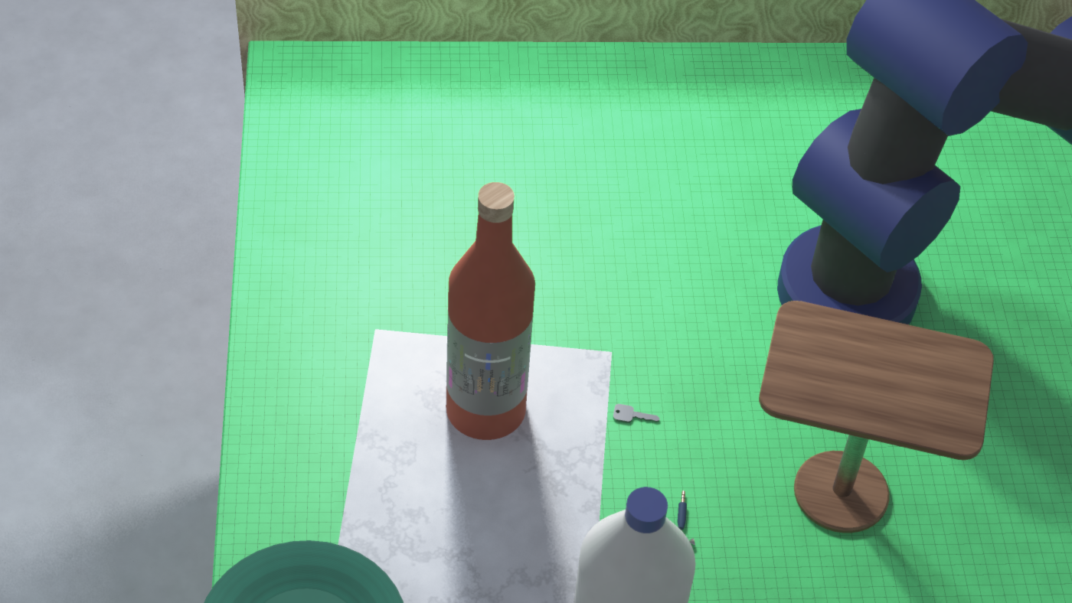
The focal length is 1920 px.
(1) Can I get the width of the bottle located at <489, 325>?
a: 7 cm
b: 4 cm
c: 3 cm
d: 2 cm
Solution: a
